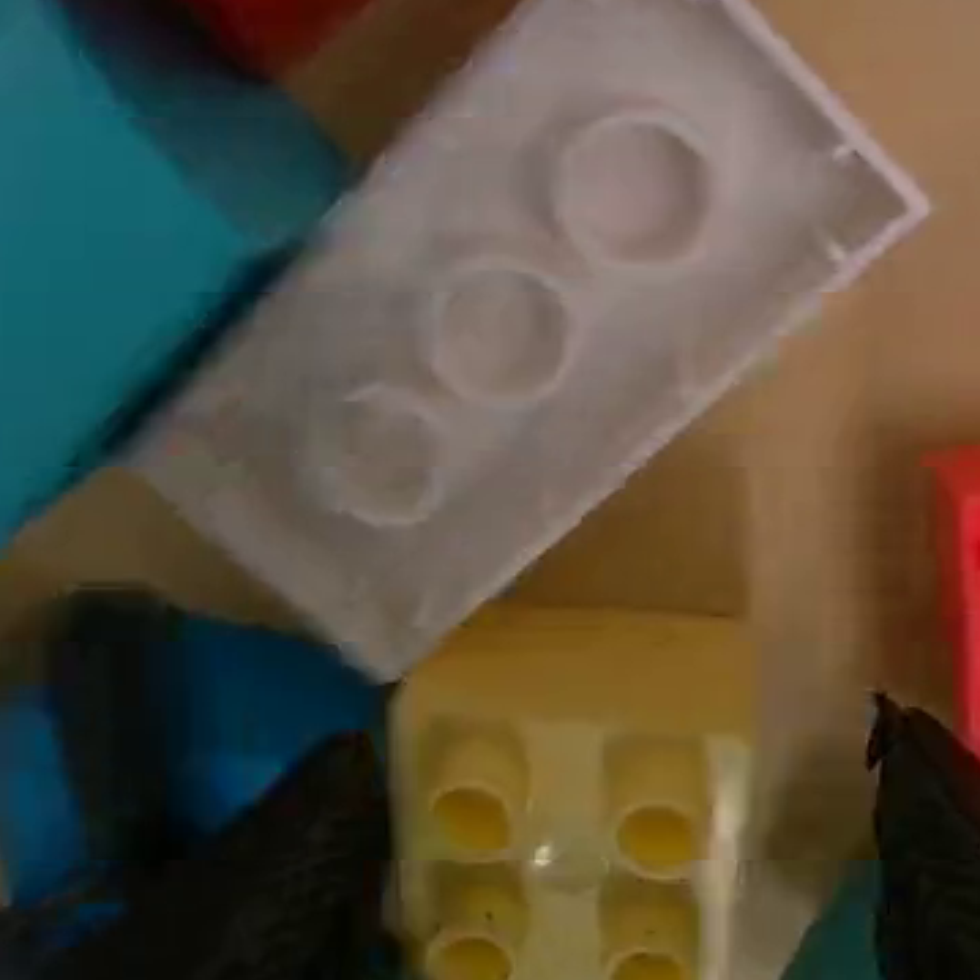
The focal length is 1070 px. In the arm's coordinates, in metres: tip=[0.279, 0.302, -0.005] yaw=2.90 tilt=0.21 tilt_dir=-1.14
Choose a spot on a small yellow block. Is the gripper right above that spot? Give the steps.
Small yellow block: pixel (571, 784)
Where the gripper would land: (632, 776)
Offset right in the picture ≈ -0.004 m
Offset up in the picture ≈ 0.004 m
Picture right, in the arm's axes = (cos(yaw), sin(yaw)) = (cos(2.90), sin(2.90)) = (-0.971, 0.239)
Picture up, in the arm's axes = (-sin(yaw), cos(yaw)) = (-0.239, -0.971)
Move = offset right * picture right + offset up * picture up = -0.004 * (-0.971, 0.239) + 0.004 * (-0.239, -0.971) = (0.003, -0.005) m
Goal = tip + move = (0.279, 0.302) + (0.003, -0.005) = (0.282, 0.297) m
Length of the move = sqrt(0.003^2 + (-0.005)^2) = 0.006 m
Lined up (within 0.02 m)? 0.006 < 0.02, so yes
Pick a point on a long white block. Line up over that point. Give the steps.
Long white block: pixel (550, 285)
Where the gripper would land: (632, 776)
Offset right in the picture ≈ -0.007 m
Offset up in the picture ≈ 0.044 m
Picture right, in the arm's axes = (cos(yaw), sin(yaw)) = (cos(2.90), sin(2.90)) = (-0.971, 0.239)
Picture up, in the arm's axes = (-sin(yaw), cos(yaw)) = (-0.239, -0.971)
Move = offset right * picture right + offset up * picture up = -0.007 * (-0.971, 0.239) + 0.044 * (-0.239, -0.971) = (-0.004, -0.044) m
Goal = tip + move = (0.279, 0.302) + (-0.004, -0.044) = (0.275, 0.258) m
Length of the move = sqrt((-0.004)^2 + (-0.044)^2) = 0.044 m
Lined up before the move (within 0.02 m)? 0.044 >= 0.02, so no
